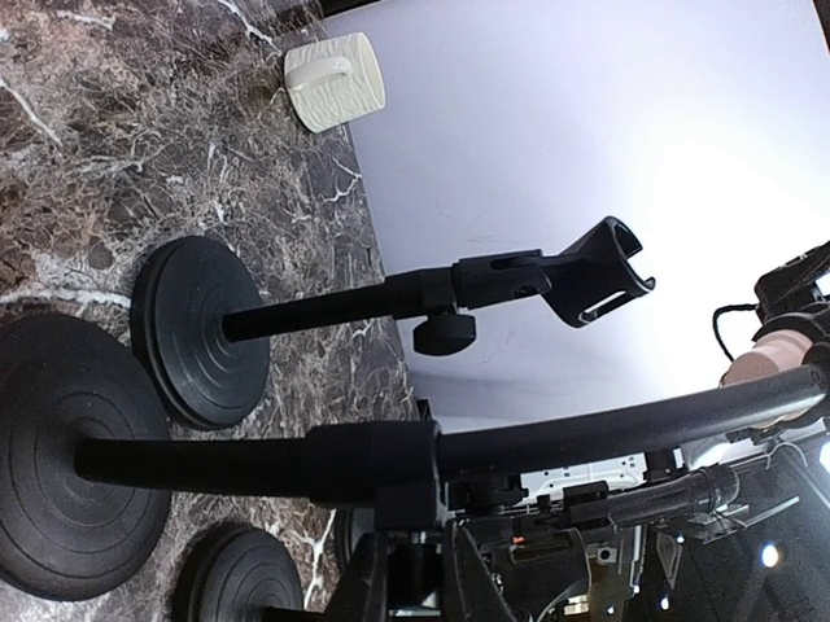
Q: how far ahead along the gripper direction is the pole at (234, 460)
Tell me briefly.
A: Roughly 2.4 cm.
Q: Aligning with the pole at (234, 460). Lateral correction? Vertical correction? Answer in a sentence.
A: 5.0 cm left and 0.3 cm up should do it.
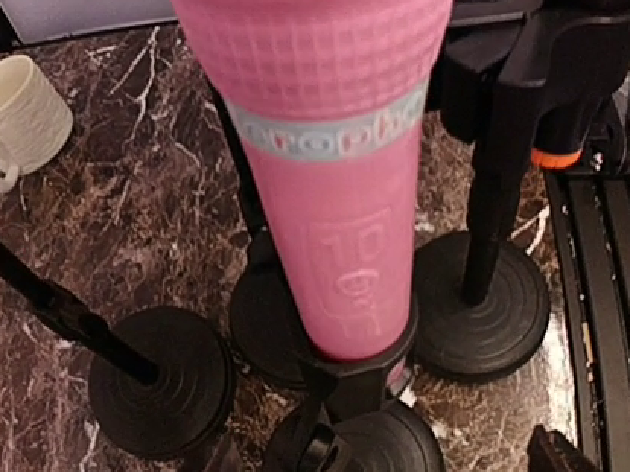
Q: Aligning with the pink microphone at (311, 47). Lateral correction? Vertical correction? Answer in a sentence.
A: 1.0 cm left and 7.7 cm up should do it.
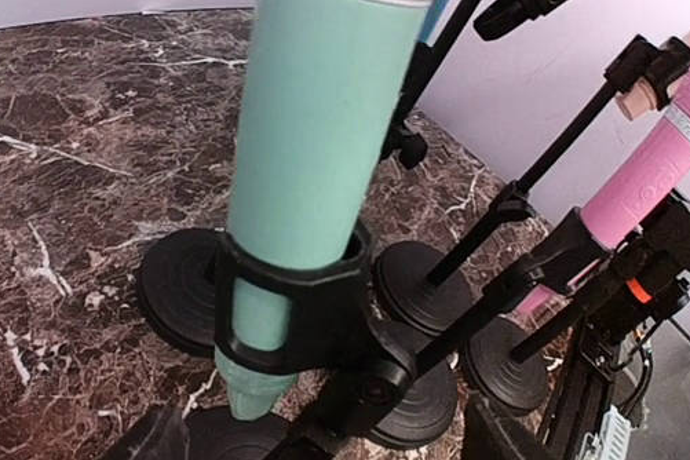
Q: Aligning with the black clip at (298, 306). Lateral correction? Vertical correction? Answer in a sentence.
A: 0.6 cm left and 1.1 cm up should do it.
